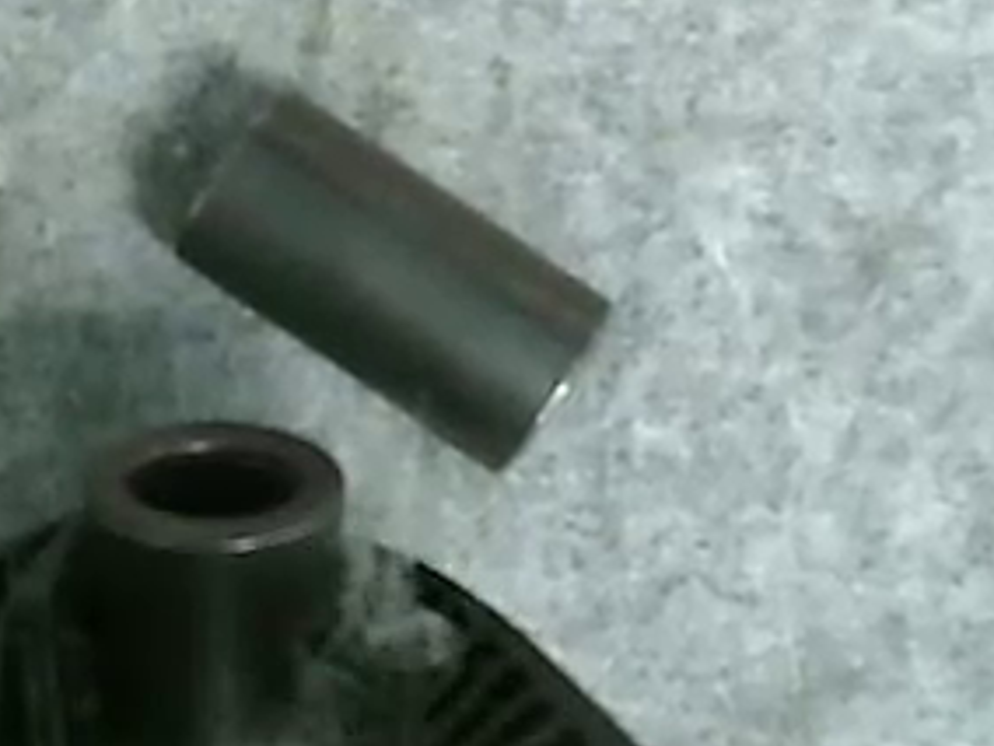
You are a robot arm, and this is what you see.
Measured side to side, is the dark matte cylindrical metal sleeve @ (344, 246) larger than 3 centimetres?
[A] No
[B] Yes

A

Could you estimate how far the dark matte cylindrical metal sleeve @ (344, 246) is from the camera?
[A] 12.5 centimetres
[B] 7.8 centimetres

A

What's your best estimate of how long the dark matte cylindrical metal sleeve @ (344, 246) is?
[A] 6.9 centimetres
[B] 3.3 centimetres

B

